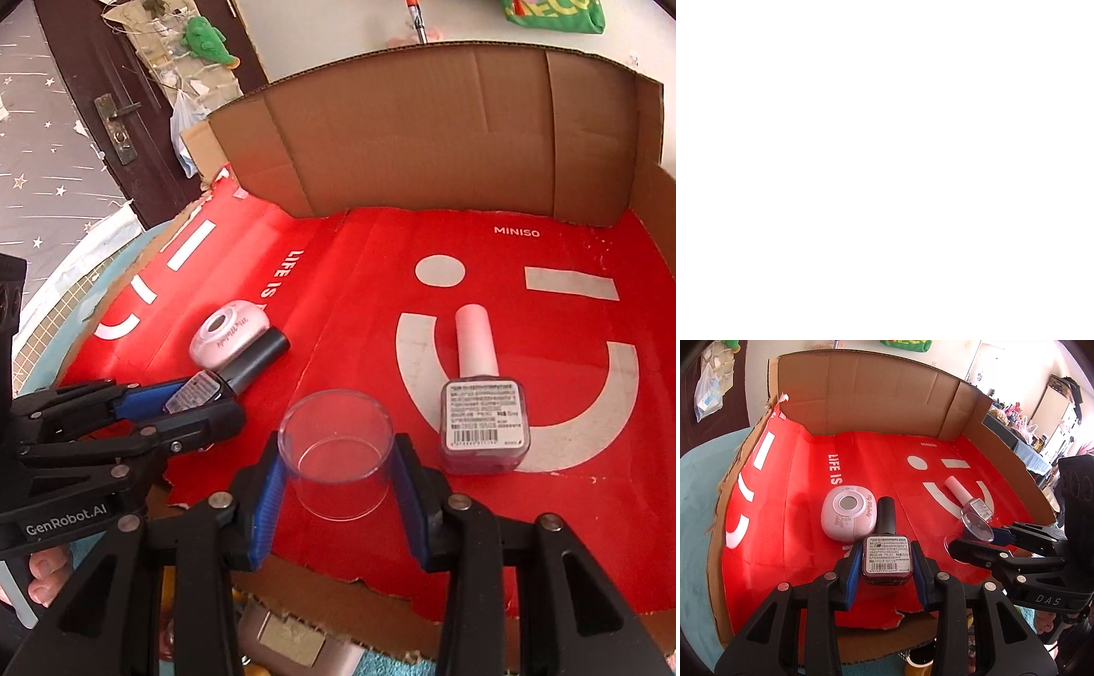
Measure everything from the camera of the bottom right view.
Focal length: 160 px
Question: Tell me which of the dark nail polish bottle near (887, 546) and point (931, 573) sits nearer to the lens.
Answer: point (931, 573)

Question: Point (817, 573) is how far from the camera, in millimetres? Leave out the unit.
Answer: 105

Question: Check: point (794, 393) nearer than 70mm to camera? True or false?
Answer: false

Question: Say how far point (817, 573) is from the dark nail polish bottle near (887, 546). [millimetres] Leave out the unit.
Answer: 58

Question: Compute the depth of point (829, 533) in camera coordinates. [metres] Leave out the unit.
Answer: 0.117

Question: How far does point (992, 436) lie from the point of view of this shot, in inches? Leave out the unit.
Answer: 9.2

